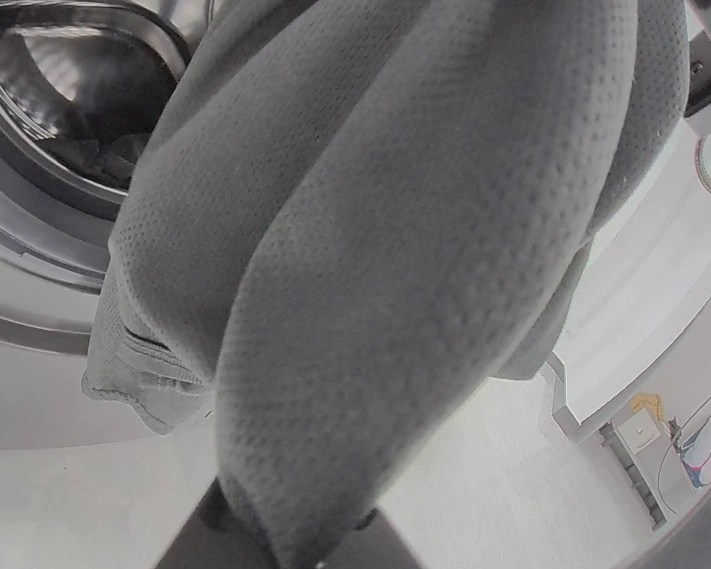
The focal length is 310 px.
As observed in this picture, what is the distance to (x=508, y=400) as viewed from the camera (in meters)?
1.27

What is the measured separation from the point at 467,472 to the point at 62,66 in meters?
1.10

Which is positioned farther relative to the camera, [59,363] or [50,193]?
[59,363]

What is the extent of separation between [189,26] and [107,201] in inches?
10.13

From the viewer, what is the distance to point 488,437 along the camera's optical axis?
94.7 cm

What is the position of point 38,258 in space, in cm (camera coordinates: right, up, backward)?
(-14.8, 0.8, -9.8)

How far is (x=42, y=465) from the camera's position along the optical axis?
21.2 cm

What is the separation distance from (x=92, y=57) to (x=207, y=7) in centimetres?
14.7

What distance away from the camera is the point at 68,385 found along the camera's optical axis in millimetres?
168

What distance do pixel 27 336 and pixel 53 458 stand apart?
25.2cm

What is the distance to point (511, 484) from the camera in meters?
0.85

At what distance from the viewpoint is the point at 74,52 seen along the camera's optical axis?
0.628 feet

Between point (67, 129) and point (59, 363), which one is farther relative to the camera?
point (67, 129)

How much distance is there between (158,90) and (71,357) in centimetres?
32.9

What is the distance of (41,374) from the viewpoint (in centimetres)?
14.3

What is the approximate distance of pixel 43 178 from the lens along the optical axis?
4.47 inches

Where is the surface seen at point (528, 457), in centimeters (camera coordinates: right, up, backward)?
(66.6, -64.2, -106.4)

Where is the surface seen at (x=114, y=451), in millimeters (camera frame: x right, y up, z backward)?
(-282, -221, -291)

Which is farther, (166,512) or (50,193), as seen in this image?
(166,512)

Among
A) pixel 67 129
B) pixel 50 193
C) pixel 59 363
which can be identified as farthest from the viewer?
pixel 67 129

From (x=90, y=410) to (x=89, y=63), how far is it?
38.1 cm

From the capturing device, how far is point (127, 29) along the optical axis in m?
0.21

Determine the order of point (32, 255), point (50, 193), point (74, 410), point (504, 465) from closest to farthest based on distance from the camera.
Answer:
point (32, 255)
point (50, 193)
point (74, 410)
point (504, 465)
